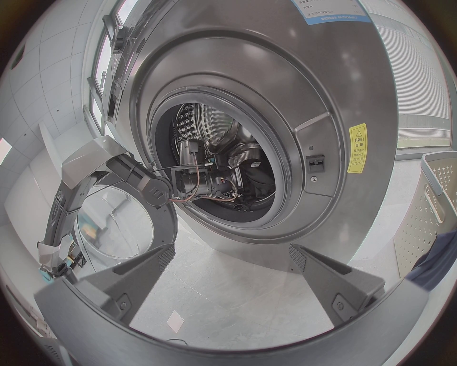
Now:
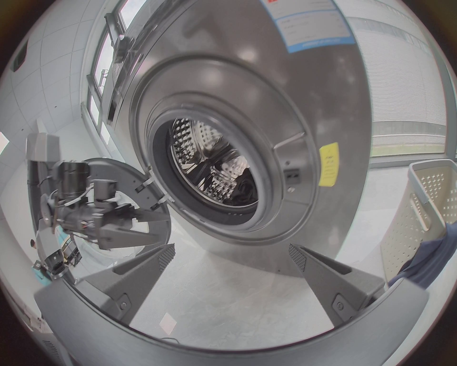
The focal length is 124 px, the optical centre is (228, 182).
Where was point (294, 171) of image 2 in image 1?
[318, 158]
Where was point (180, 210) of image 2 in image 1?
[186, 208]
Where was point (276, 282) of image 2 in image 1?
[288, 281]
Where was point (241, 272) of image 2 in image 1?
[251, 271]
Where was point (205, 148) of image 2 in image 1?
[210, 143]
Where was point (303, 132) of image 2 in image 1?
[328, 111]
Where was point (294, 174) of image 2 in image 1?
[317, 160]
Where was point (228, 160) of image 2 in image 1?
[235, 155]
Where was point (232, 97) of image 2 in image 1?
[245, 74]
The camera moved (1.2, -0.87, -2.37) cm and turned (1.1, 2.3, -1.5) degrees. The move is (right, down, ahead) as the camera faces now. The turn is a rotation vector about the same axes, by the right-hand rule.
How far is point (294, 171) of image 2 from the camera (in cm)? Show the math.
Match in image 1: (318, 158)
Lens distortion: too large to triangulate
Depth: about 14.9 cm
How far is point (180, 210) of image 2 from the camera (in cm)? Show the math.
Match in image 1: (186, 208)
Lens distortion: small
Corrected for the turn = (186, 208) rotated by (-1.1, -2.3, 1.5) degrees = (179, 210)
Shift in x = 179 - 180 = -1 px, too small to triangulate
Depth: about 43.2 cm
